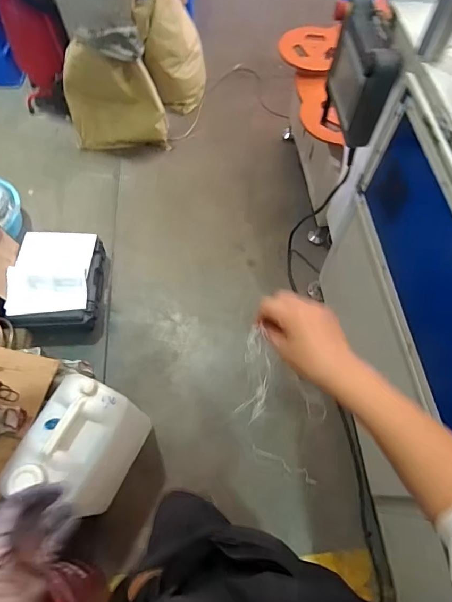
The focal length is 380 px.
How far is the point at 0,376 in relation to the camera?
4.131 feet

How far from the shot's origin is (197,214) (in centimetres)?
186.5

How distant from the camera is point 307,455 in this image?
4.291 feet

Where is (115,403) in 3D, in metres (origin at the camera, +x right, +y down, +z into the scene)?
(-0.295, 0.274, 1.016)

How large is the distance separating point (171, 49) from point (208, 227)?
0.844 metres

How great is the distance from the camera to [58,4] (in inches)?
64.01

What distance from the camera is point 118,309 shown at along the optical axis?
5.256 feet

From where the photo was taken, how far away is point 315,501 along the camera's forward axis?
1.289m

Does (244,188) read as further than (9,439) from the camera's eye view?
Yes

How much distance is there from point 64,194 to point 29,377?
985 mm

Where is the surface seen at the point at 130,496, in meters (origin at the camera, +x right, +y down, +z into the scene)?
(-0.320, 0.653, 1.263)

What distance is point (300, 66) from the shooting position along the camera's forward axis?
1479 millimetres

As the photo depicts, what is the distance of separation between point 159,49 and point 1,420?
5.549 feet

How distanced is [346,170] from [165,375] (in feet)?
3.292

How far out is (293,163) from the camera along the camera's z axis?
1901 millimetres

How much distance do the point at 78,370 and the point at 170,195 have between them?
96.2 centimetres

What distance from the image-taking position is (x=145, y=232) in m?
1.793

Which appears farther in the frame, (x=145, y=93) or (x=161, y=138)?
(x=161, y=138)

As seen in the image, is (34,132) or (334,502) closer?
(334,502)

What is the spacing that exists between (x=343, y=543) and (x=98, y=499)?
80.6 cm

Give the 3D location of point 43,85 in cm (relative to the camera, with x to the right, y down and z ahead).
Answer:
(-90.6, -107.0, 191.3)

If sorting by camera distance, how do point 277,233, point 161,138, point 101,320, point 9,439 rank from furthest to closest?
point 161,138
point 277,233
point 101,320
point 9,439

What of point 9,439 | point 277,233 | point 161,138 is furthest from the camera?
point 161,138
